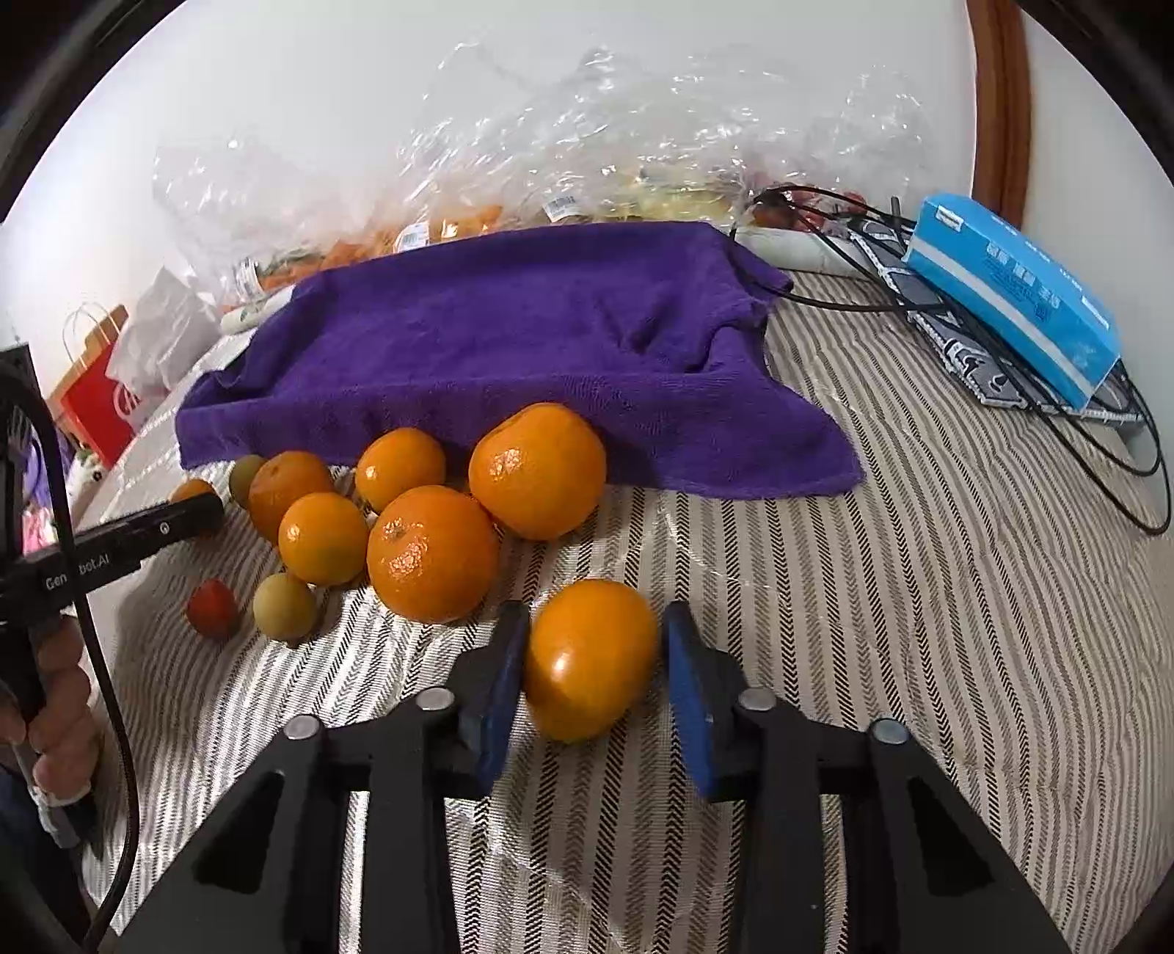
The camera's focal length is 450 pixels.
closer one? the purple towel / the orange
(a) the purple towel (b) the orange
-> (b)
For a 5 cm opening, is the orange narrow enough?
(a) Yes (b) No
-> (a)
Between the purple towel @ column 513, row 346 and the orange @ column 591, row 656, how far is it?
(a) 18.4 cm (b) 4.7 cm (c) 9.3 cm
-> (a)
